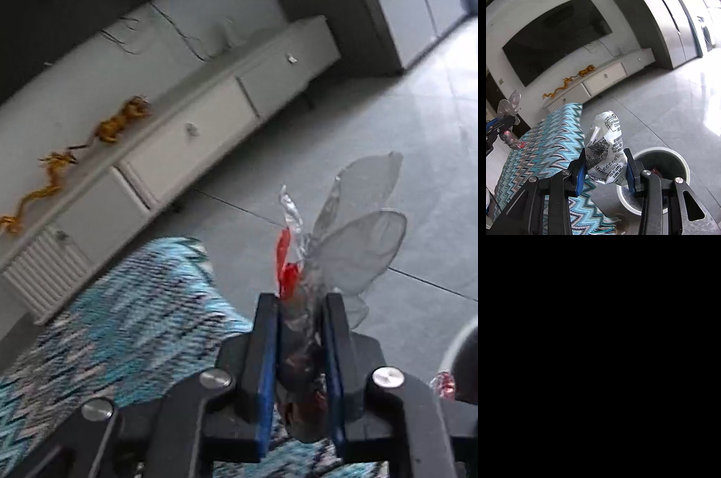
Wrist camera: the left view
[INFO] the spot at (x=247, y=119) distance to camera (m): 1.56
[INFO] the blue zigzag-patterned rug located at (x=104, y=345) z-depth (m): 0.42
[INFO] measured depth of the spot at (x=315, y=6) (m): 1.61
